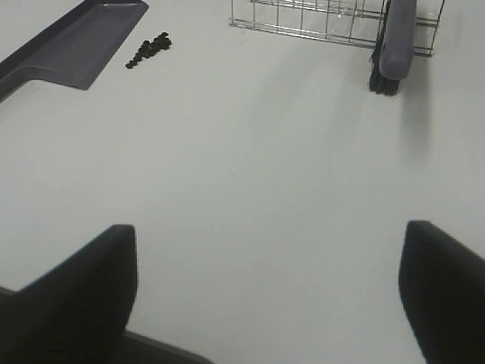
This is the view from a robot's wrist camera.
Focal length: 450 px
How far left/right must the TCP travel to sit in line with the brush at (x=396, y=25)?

Right by 5.1 in

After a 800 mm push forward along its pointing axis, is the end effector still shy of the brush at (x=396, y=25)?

No

